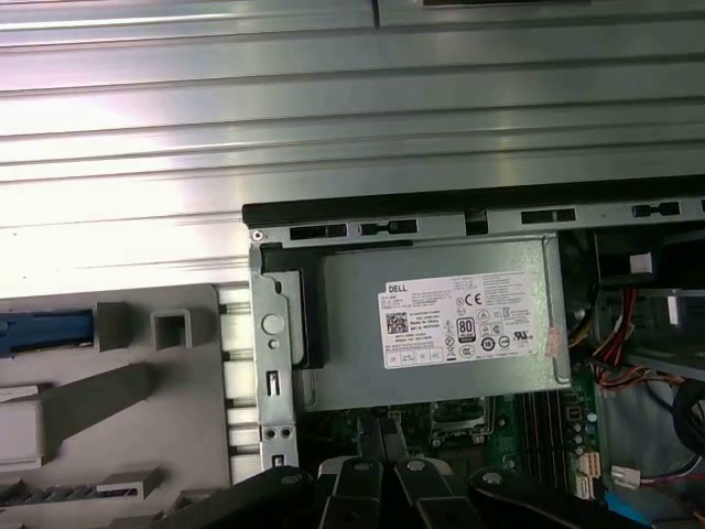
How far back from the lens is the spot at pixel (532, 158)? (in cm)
Somewhere near 38 centimetres.
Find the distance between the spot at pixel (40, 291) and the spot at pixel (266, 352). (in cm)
About 28 centimetres apart.
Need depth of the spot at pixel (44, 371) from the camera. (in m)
Close to 0.35 metres.
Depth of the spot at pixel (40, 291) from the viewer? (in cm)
About 37 centimetres.
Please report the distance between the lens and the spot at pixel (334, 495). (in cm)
About 9 centimetres from the camera.
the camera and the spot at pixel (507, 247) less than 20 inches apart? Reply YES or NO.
YES.
